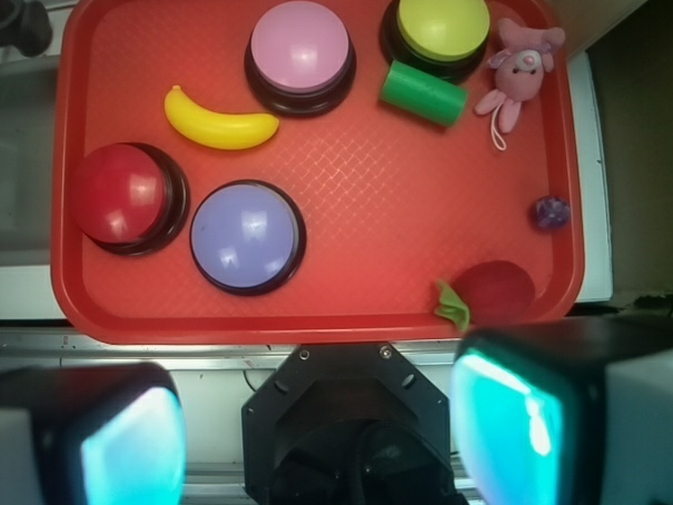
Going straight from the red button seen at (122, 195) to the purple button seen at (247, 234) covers 9 cm.
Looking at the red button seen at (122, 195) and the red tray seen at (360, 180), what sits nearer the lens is the red button.
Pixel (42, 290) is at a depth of 27 cm.
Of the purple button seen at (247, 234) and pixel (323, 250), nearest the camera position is the purple button seen at (247, 234).
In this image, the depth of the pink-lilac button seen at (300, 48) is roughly 26 cm.
